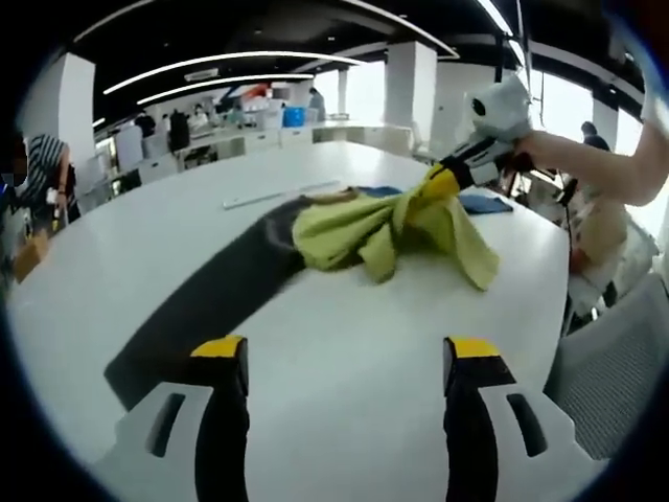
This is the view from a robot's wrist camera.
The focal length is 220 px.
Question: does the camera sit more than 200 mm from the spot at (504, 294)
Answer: yep

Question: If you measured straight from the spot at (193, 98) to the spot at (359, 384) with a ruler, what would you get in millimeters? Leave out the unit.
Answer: 6672

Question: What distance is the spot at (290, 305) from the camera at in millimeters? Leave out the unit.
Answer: 232

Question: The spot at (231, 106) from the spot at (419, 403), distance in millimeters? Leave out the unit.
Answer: 6621

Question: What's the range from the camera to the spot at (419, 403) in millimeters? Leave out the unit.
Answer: 144

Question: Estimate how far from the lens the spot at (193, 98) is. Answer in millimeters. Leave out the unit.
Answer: 3781

